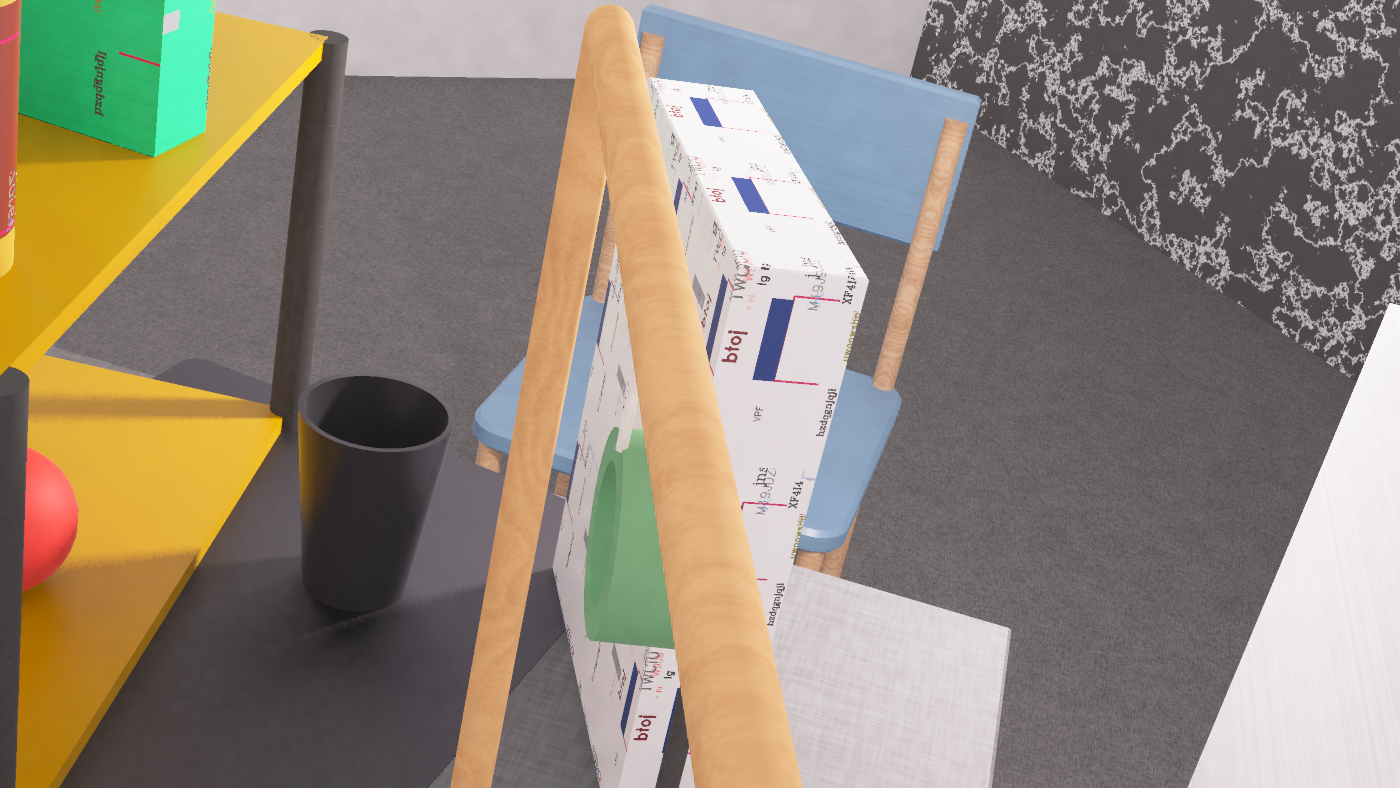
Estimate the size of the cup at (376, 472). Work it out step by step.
Physical span ~ 11.4 cm
Endpoints: (376, 374), (376, 609)
Span in the image = 609 - 374 = 235 px
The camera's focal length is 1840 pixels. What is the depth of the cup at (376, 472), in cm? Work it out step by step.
Depth = focal length * physical span / span in the image = 1840 * 11.4 / 235 = 89.3 cm
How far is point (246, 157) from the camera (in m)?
3.713
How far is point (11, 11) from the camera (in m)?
0.594
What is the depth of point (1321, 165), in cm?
388.0
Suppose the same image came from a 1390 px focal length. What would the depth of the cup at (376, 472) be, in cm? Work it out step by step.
Depth = focal length * physical span / span in the image = 1390 * 11.4 / 235 = 67.4 cm
